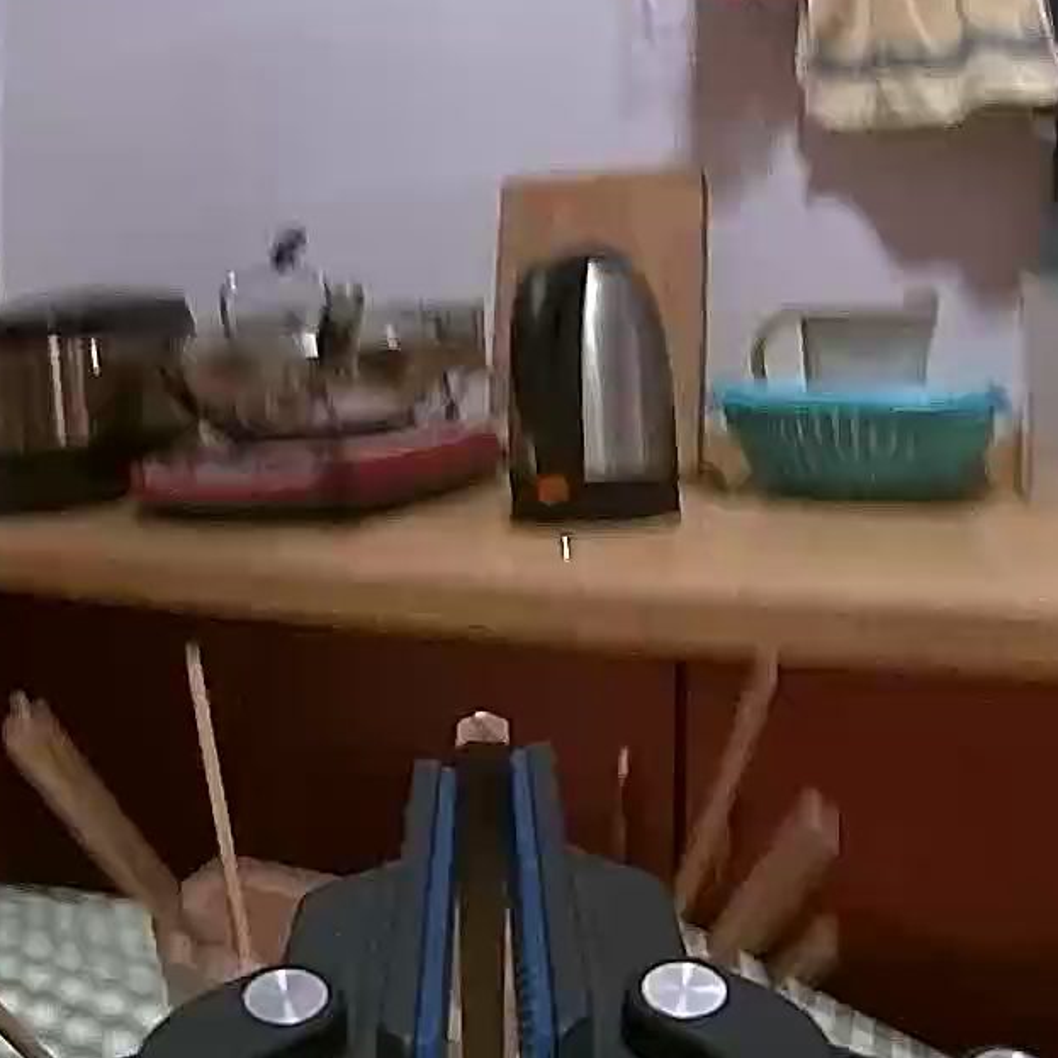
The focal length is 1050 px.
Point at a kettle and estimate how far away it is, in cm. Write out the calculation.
Location: (591, 391)
Opposite edges: (506, 396), (670, 383)
Apparent span = sqrt((670 - 506)^2 + (396 - 383)^2) = 165 px
Real span ≈ 13.9 cm
Depth = focal length * real span / apparent span = 1050 * 13.9 / 165 = 88.5 cm
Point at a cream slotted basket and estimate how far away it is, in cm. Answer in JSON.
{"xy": [209, 938], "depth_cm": 36.8}
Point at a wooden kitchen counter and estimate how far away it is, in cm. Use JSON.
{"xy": [807, 578], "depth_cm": 66.2}
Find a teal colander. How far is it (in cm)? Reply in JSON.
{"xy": [858, 442], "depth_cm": 86.0}
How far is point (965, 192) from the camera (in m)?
1.022
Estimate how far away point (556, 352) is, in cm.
82.1
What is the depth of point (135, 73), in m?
1.453
